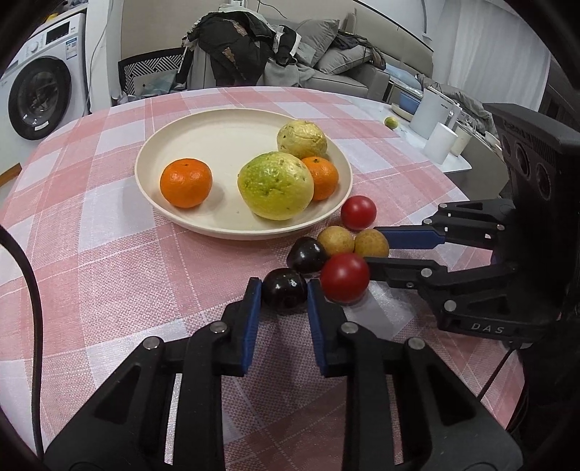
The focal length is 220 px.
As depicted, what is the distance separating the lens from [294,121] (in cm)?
19.0

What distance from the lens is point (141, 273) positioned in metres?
0.122

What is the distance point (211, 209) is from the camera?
16.3 cm

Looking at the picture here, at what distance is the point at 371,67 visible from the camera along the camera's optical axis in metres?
1.227

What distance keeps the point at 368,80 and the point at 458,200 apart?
1498 millimetres

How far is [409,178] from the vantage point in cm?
27.2

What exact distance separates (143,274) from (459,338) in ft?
0.821

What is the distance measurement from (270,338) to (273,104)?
366mm

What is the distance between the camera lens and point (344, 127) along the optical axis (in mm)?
339

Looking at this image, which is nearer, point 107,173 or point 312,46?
point 107,173

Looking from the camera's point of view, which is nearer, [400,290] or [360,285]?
[360,285]

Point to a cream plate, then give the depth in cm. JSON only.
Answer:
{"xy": [203, 145], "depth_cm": 21.5}

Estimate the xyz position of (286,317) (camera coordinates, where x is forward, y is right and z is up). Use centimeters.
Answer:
(12.5, 0.2, -5.4)

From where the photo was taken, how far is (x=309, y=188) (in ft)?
0.474

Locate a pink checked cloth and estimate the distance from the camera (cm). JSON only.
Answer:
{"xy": [109, 254], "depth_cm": 12.3}

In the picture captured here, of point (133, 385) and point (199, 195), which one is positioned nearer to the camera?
point (133, 385)

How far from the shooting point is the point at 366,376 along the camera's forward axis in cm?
5.3

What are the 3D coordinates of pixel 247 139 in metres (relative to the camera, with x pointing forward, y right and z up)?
(0.237, -0.041, 0.099)

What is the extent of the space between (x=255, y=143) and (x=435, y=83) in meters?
2.529
